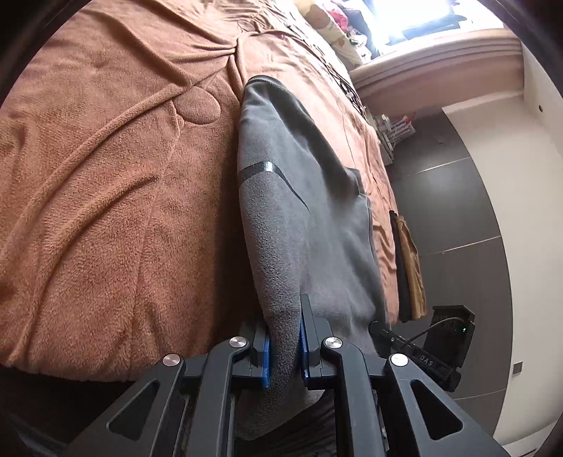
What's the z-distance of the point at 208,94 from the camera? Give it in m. 0.181 m.
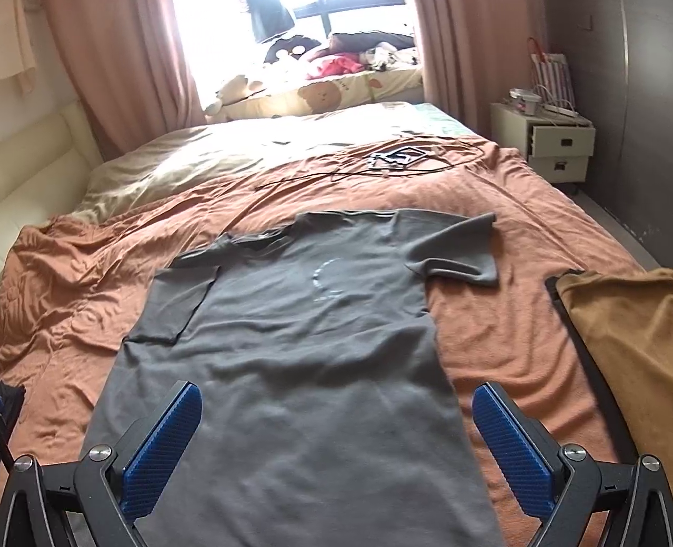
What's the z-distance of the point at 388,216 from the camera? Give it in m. 0.691 m.
